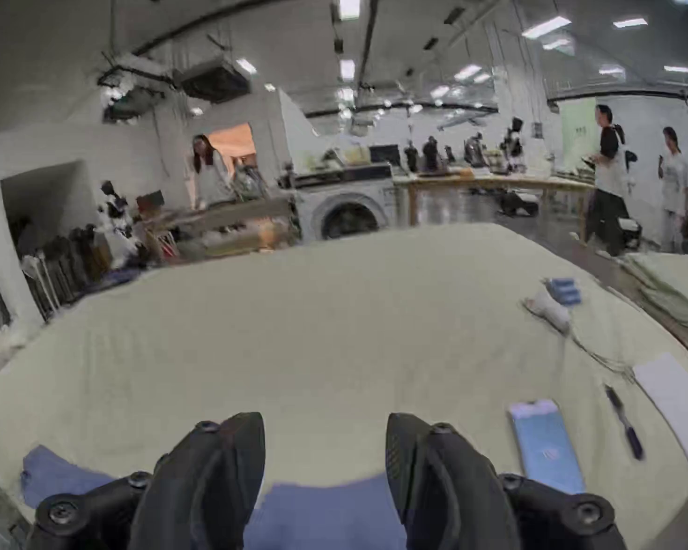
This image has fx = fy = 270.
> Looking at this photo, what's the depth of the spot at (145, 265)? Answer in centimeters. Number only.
321.2
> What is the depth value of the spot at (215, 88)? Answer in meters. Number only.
4.373
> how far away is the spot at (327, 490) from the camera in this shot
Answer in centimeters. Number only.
22.2
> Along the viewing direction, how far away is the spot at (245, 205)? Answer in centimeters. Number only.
162.8
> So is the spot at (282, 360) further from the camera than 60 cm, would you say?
no
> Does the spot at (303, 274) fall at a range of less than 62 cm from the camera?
no
